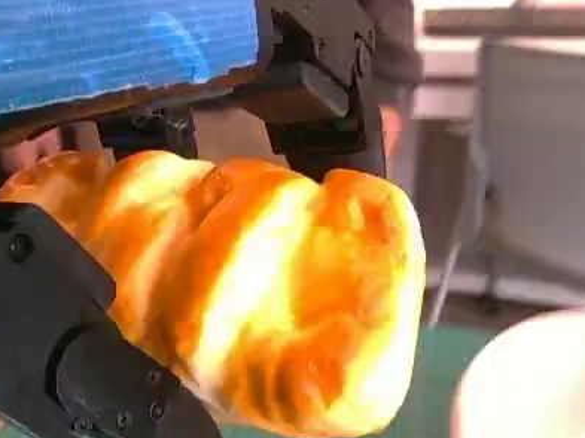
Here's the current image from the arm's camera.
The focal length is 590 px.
> What is the Euclidean distance between point (523,256) and point (154,316)?
(1) 104.1 centimeters
(2) 52.1 centimeters
(3) 208.0 centimeters
(1)
> Compute the depth of point (237,432) in camera coordinates.
(1) 21.2 centimeters
(2) 36.7 centimeters
(3) 12.2 centimeters
(4) 63.5 centimeters
(2)
> Determine whether point (502,154) is positioned at a distance of less than 200 centimeters from the camera.
(1) Yes
(2) No
(1)
> From the camera's point of view, is point (523,256) more than 60 centimeters away?
(1) Yes
(2) No
(1)
> Distance from point (502,154) to point (542,52)?
(1) 17.1 centimeters
(2) 3.7 centimeters
(3) 7.9 centimeters
(1)
> What's the z-distance of point (584,194) from the camera?
(1) 26.3 centimeters
(2) 94.6 centimeters
(3) 13.9 centimeters
(4) 49.9 centimeters
(2)
